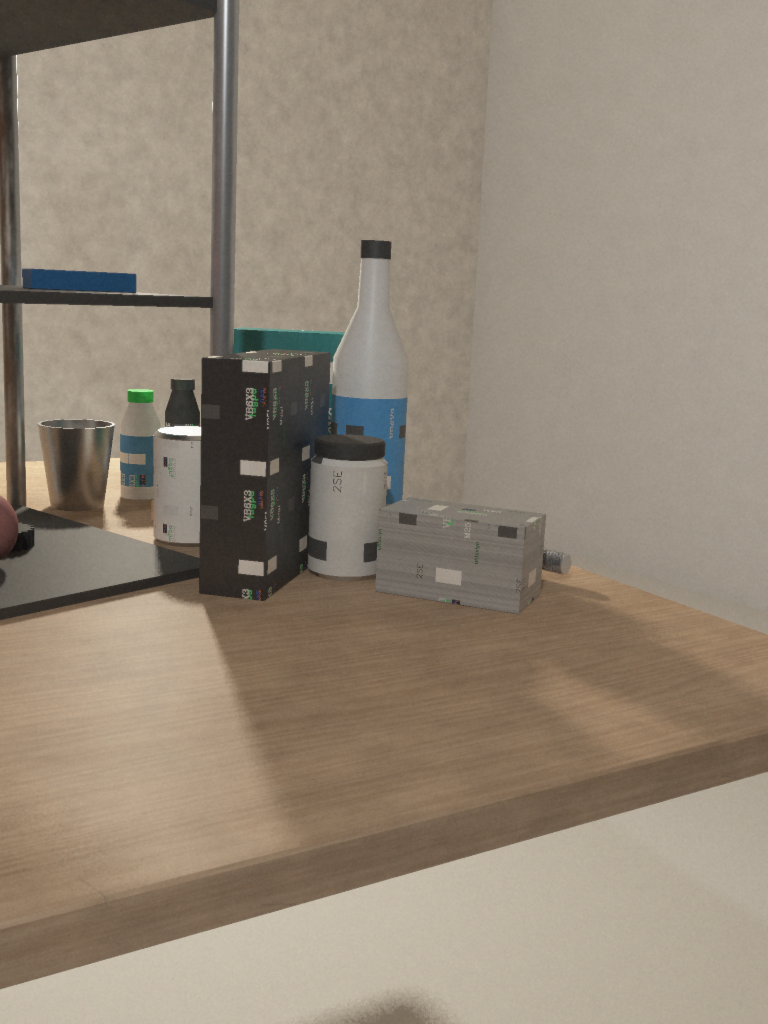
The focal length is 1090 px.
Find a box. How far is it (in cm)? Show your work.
Position in the image: (460, 554)
Edges: (377, 545), (541, 565)
Size in pixels = sqrt((541 - 377)^2 + (565 - 545)^2) = 165 px
Real size ≈ 14.1 cm
Depth = focal length * real size / size in pixels = 1090 * 14.1 / 165 = 93.1 cm
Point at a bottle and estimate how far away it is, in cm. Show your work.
Position in the image: (138, 445)
Edges: (140, 389), (140, 499)
Size in pixels = 499 - 389 = 110 px
Real size ≈ 12.9 cm
Depth = focal length * real size / size in pixels = 1090 * 12.9 / 110 = 127.8 cm
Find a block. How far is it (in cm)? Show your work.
Position in the image: (78, 280)
Edges: (22, 278), (135, 283)
Size in pixels = sqrt((135 - 22)^2 + (283 - 278)^2) = 113 px
Real size ≈ 9.3 cm
Depth = focal length * real size / size in pixels = 1090 * 9.3 / 113 = 89.7 cm
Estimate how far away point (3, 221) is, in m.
1.11
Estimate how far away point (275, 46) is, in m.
4.09
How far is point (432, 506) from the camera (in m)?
0.94
